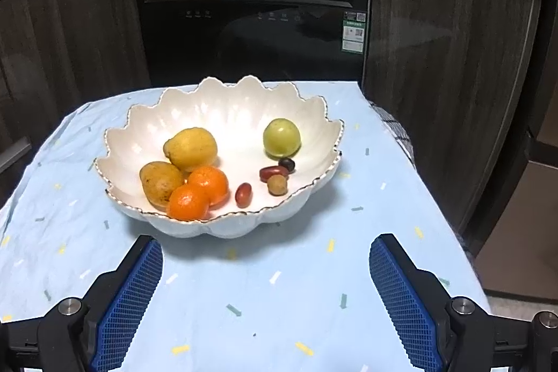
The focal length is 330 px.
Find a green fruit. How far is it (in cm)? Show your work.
Position in the image: (282, 139)
Edges: (282, 118), (282, 157)
Apparent size = 157 - 118 = 39 px
Real size ~ 4.7 cm
Distance = focal length * real size / apparent size = 330 * 4.7 / 39 = 39.8 cm
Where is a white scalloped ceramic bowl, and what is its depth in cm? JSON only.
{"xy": [238, 112], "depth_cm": 47.7}
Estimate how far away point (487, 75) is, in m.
0.524
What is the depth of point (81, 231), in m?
0.330
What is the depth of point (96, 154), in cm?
45.0
